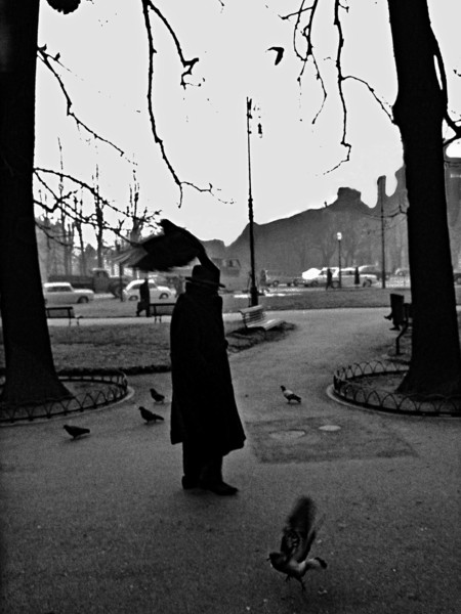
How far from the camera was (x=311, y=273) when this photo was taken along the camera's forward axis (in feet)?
194

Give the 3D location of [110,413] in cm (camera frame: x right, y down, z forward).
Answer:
(-161, 143, 771)

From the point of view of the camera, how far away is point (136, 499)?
180 inches

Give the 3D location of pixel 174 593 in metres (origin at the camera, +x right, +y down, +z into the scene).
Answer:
(-0.30, 1.56, 3.15)

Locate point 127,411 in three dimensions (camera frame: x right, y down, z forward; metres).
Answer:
(-1.39, 1.42, 7.79)

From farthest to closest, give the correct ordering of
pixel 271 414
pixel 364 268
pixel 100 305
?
pixel 364 268 → pixel 100 305 → pixel 271 414

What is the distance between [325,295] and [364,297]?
3366 millimetres

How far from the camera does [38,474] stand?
5316 millimetres

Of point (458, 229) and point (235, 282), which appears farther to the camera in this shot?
point (458, 229)

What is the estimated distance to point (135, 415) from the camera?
297 inches

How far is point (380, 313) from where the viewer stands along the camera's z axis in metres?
21.0

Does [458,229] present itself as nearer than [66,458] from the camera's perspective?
No

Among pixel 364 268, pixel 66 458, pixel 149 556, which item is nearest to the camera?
pixel 149 556

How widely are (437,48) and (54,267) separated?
73985 millimetres

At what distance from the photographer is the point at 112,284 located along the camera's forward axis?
46469 mm

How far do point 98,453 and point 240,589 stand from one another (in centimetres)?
307

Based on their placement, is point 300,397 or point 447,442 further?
point 300,397

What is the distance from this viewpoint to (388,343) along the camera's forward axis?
13.1 meters

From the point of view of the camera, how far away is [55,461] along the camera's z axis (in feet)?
18.8

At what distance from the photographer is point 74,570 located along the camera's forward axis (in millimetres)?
3451

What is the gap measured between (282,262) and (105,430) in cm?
6799

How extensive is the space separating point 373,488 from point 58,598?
2.58m

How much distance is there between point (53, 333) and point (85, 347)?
13.6 ft
